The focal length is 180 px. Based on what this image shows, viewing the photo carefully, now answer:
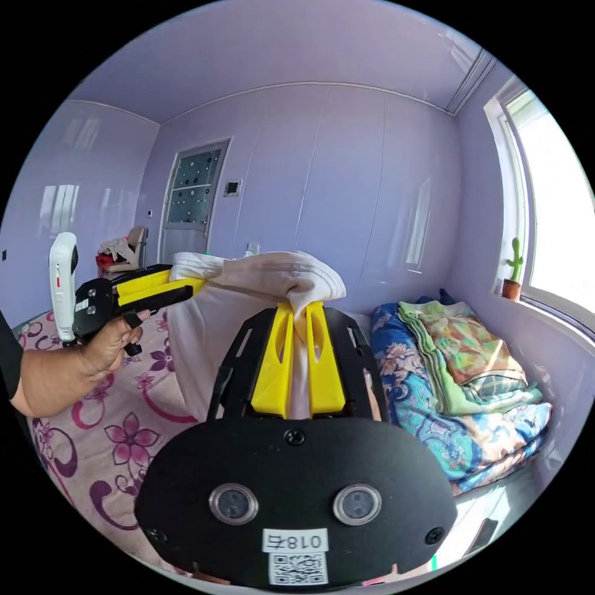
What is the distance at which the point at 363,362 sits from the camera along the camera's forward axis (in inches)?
2.92

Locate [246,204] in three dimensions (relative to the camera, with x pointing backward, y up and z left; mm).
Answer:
(-1323, 842, 434)

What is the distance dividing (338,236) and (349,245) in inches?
3.97

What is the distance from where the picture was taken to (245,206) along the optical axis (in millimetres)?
1330

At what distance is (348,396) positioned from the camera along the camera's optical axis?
0.06 metres

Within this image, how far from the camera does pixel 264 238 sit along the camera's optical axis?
135.9 cm

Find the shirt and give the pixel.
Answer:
(211, 328)

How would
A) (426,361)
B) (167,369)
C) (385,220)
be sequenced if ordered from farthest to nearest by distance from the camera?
(385,220)
(426,361)
(167,369)

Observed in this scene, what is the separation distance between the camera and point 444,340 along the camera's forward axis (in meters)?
0.55

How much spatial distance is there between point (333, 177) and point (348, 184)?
4.76 inches

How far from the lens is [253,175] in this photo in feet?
4.07

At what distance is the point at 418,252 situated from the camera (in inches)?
43.44

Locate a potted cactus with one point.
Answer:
(513,266)

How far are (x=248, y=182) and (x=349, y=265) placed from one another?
1.10m

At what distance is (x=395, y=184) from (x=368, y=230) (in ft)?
1.44

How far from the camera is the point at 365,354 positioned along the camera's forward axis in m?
0.08

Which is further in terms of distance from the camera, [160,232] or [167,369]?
[160,232]

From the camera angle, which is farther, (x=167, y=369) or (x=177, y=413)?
(x=167, y=369)

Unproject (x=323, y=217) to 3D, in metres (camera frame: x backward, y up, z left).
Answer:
(-1.211, 0.641, -0.194)
